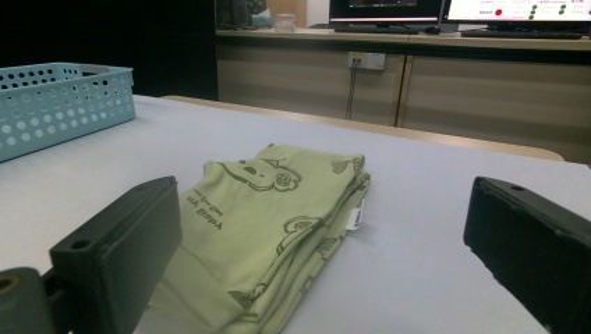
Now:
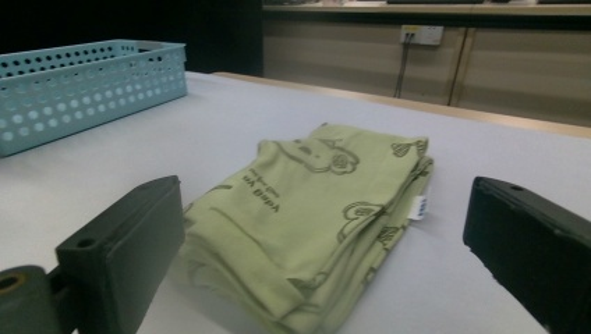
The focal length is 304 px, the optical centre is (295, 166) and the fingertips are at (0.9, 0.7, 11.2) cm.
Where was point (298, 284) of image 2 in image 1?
[238, 296]
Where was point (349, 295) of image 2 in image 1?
[287, 303]
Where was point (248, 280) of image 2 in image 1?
[189, 296]
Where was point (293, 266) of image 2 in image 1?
[233, 279]
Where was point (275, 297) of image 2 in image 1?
[214, 309]
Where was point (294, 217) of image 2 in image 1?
[237, 234]
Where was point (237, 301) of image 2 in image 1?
[177, 317]
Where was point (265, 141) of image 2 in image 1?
[210, 162]
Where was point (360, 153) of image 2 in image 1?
[302, 171]
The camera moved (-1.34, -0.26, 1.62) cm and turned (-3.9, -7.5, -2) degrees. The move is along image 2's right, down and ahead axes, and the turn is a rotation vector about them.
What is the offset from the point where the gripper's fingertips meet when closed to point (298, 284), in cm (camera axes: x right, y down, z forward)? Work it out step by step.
Same point in image 1: (238, 296)
Lens distortion: small
With the camera's turn undone = (238, 296) rotated by (3.9, 7.5, 2) degrees = (275, 269)
Disparity in x = 275 - 298 = -23 px
Pixels from centre = 275 - 295 = -20 px
Depth = (focal length · move right - pixels from centre · move ahead) / disparity = (304 · (-1.34) - (-20) · 1.62) / (-23) = (-407.36 - (-32.4)) / (-23) = -374.96 / (-23) = 16.3 cm
Right of the camera = (x - centre x) · depth / focal length = (298 - 295) · 16.3 / 304 = 0.2 cm
Down from the camera = (y - centre y) · depth / focal length = (284 - 166) · 16.3 / 304 = 6.3 cm
Offset = (right, down, depth) - fingertips = (0.2, 6.3, 16.3) - (0.9, 0.7, 11.2) = (-0.7, 5.6, 5.1) cm
Would the fingertips close on that exact spot? no
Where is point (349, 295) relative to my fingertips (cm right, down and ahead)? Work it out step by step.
Same point in image 1: (287, 303)
Lens distortion: small
With the camera's turn undone = (287, 303) rotated by (3.9, 7.5, 2) degrees = (322, 280)
Disparity in x = 322 - 349 = -27 px
Pixels from centre = 322 - 295 = 27 px
Depth = (focal length · move right - pixels from centre · move ahead) / disparity = (304 · (-1.34) - 27 · 1.62) / (-27) = (-407.36 - 43.74) / (-27) = -451.1 / (-27) = 16.7 cm
Right of the camera = (x - centre x) · depth / focal length = (349 - 295) · 16.7 / 304 = 3.0 cm
Down from the camera = (y - centre y) · depth / focal length = (295 - 166) · 16.7 / 304 = 7.1 cm
Offset = (right, down, depth) - fingertips = (3.0, 7.1, 16.7) - (0.9, 0.7, 11.2) = (2.1, 6.4, 5.5) cm
Would the fingertips close on that exact spot? no
